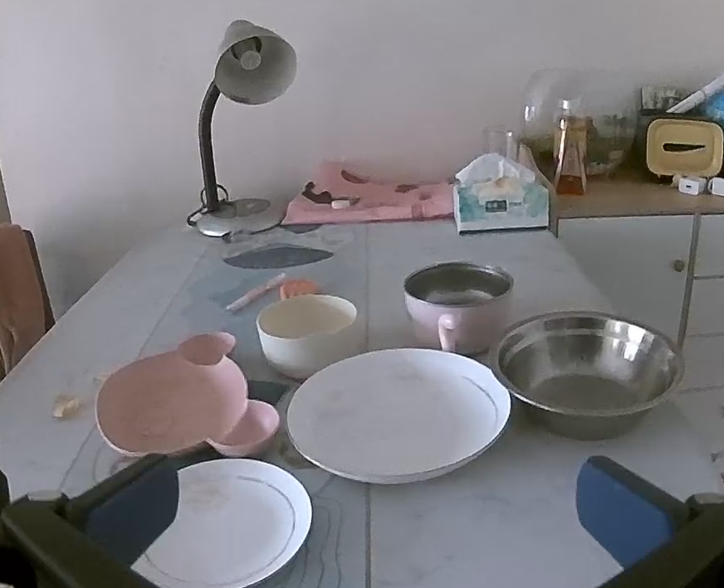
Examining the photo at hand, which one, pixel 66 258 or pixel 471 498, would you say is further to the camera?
pixel 66 258

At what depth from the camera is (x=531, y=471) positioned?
49.7 cm

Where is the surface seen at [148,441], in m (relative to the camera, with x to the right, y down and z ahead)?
(-0.212, 0.145, 0.575)

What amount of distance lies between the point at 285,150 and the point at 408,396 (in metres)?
0.895

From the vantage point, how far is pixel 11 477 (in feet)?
1.744

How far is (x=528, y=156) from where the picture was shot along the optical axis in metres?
1.177

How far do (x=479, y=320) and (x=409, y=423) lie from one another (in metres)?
0.137

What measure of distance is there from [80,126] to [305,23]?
59.2cm

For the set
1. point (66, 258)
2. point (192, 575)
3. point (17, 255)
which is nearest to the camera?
point (192, 575)

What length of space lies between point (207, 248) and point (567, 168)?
700mm

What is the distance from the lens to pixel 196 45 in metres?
1.277

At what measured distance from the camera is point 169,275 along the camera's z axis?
1011mm

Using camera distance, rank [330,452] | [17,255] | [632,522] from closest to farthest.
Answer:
[632,522], [330,452], [17,255]

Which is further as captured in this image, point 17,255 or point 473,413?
point 17,255

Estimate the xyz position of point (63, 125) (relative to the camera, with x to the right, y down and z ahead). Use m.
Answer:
(-0.728, -0.415, 1.347)

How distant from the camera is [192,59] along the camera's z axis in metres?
1.290

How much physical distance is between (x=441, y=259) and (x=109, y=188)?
2.922ft

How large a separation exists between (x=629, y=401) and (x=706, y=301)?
72.8 cm

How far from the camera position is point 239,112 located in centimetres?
134.0

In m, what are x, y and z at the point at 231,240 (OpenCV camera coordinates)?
(-0.246, -0.100, 1.145)

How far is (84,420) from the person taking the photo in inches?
24.52

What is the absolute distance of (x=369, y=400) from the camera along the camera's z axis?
620 millimetres
